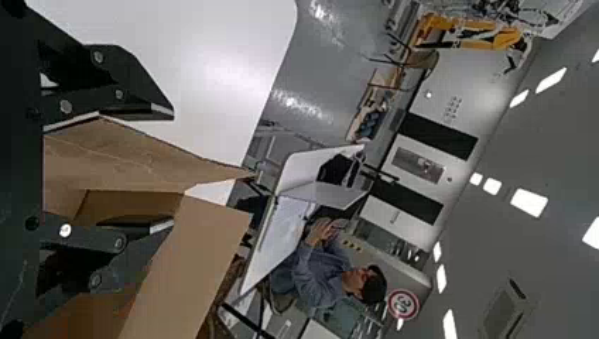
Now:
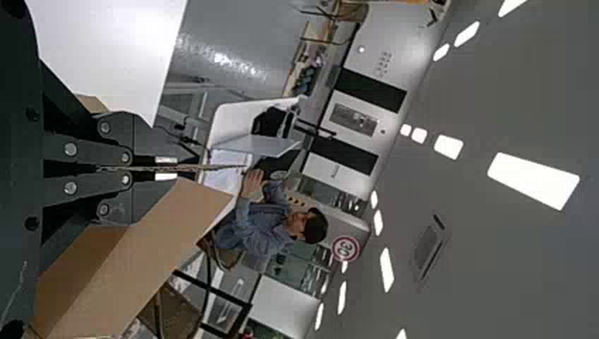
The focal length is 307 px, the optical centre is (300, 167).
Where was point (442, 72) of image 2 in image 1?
[520, 120]
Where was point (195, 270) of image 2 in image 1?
[246, 307]
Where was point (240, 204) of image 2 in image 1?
[302, 249]
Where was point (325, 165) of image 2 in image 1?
[385, 210]
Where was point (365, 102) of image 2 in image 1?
[430, 147]
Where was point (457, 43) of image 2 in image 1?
[538, 89]
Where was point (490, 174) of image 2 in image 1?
[587, 240]
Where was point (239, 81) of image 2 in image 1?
[306, 124]
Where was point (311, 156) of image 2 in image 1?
[370, 199]
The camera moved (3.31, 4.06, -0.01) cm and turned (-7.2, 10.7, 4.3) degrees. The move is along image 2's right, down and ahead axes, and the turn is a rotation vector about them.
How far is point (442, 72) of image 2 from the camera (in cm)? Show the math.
In image 1: (520, 120)
Lens distortion: small
With the camera's turn undone = (520, 120) rotated by (7.2, -10.7, -4.3) degrees = (442, 73)
Shift in y = 73 - 72 = 1 px, too small to triangulate
Depth by eye ≈ 719.8 cm
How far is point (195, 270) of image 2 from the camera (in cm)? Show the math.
In image 1: (246, 307)
Lens distortion: small
With the camera's turn undone = (246, 307) rotated by (7.2, -10.7, -4.3) degrees = (198, 274)
Shift in y = 274 - 270 = 4 px, too small to triangulate
Depth by eye ≈ 374.6 cm
